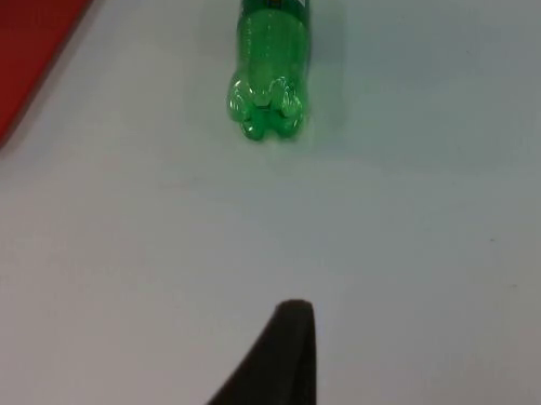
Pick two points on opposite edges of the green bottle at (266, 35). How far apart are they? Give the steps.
Physical span: about 5.9 cm
Edge pixels: (237, 34), (309, 38)
Apparent span = sqrt((309 - 237)^2 + (38 - 34)^2) = 72 px
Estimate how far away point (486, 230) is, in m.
0.461
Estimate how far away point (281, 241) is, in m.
0.460
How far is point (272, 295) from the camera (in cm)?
43.2
